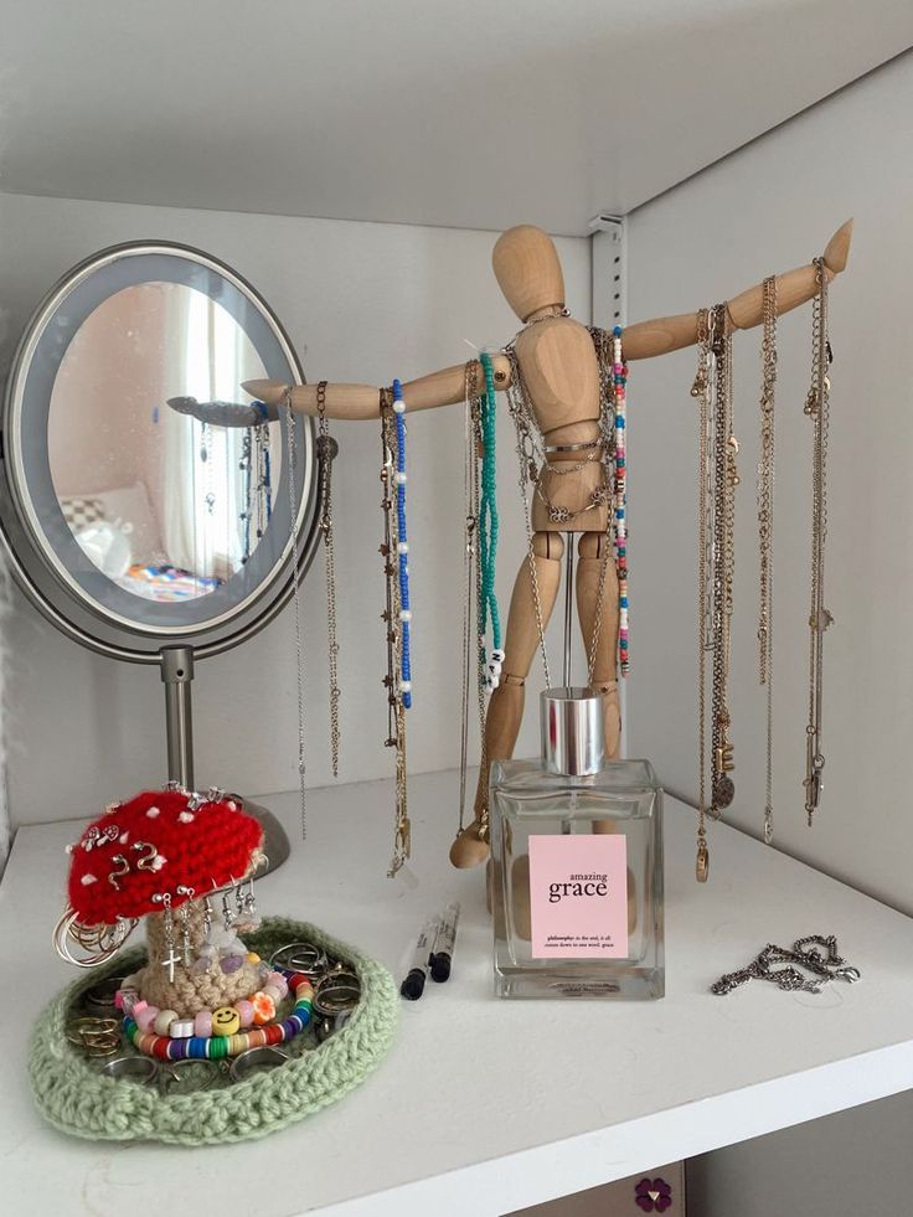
true-size winner the wooden mannequin near (562, 423) vs the green crocheted dish near (215, 1105)	The wooden mannequin
nearer to lens (the gold chain necklace near (819, 536) / the green crocheted dish near (215, 1105))	The green crocheted dish
depth reading for the wooden mannequin near (562, 423)	62.6 cm
point-to-point distance the green crocheted dish near (215, 1105)–the wooden mannequin near (562, 423)	31.7 cm
